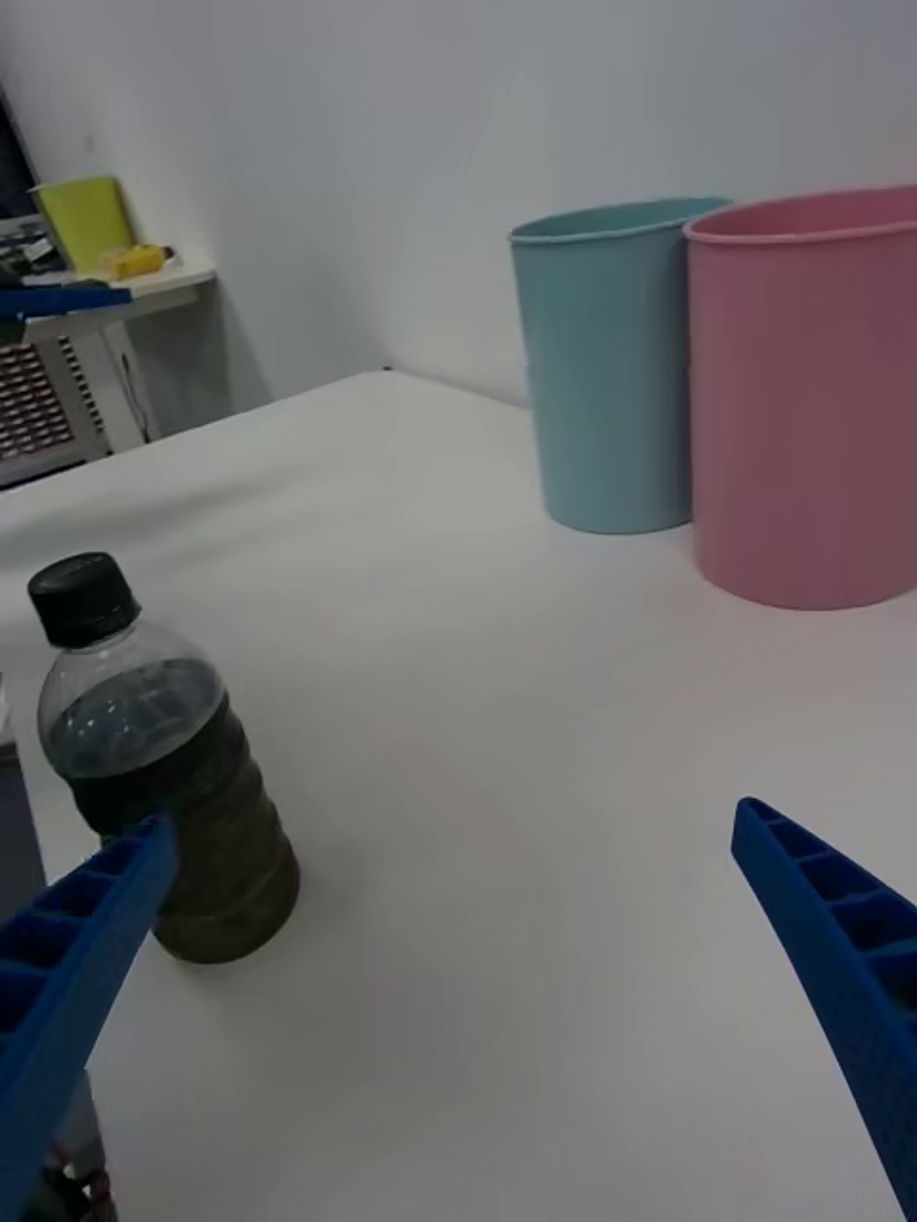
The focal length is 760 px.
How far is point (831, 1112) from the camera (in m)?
0.244
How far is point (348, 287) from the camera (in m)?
1.161
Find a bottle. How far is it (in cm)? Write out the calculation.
Location: (128, 718)
Opposite edges: (77, 803), (230, 709)
Span in pixels = √((230 - 77)² + (803 - 709)²) = 180 px
Physical span ≈ 6.3 cm
Distance = focal length × physical span / span in pixels = 760 × 6.3 / 180 = 26.6 cm
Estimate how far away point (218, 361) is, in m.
1.924
